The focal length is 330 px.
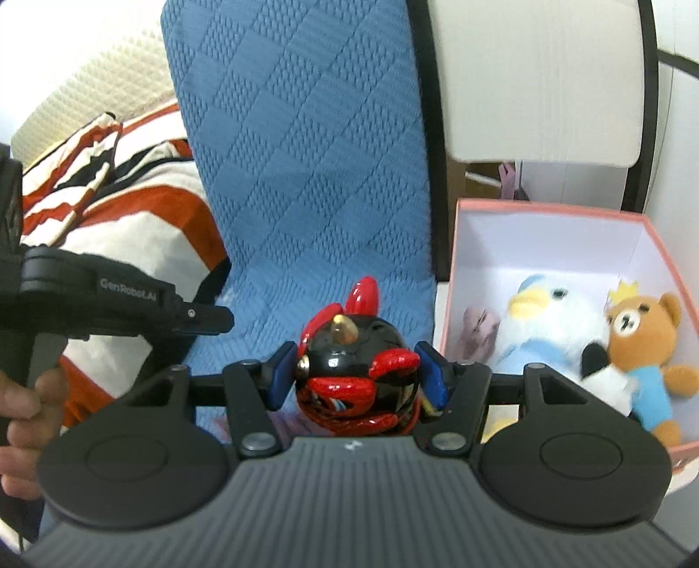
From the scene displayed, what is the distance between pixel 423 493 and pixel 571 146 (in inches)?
15.91

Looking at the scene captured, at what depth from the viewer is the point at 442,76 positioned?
299 mm

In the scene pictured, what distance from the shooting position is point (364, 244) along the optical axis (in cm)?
45.0

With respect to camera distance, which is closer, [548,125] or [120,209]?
[548,125]

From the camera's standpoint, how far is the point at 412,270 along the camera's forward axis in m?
0.442

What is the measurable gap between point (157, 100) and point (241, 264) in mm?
725

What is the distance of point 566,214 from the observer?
33.7 cm

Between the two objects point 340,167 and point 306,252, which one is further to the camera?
point 306,252

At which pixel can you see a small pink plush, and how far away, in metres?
(478, 323), 0.314 metres

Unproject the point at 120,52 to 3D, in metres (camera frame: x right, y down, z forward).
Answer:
(-0.795, -0.742, 0.672)

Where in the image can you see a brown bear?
(642,336)

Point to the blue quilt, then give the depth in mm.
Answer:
[305, 174], 409 mm

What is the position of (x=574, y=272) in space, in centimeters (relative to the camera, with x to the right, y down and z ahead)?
(30.2, 0.1, 37.5)

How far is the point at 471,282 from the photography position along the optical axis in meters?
0.421

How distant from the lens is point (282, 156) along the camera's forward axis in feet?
1.317

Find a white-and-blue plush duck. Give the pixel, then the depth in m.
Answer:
(550, 315), 0.232 m

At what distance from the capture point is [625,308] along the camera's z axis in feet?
0.799

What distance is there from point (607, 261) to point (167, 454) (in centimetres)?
47.7

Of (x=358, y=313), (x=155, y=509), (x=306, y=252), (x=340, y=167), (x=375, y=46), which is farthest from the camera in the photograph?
(x=306, y=252)

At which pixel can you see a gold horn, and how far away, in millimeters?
[343,330], 116 millimeters

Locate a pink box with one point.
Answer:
(450,279)

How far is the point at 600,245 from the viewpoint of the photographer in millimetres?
334

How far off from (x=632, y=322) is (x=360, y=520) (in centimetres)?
32.5
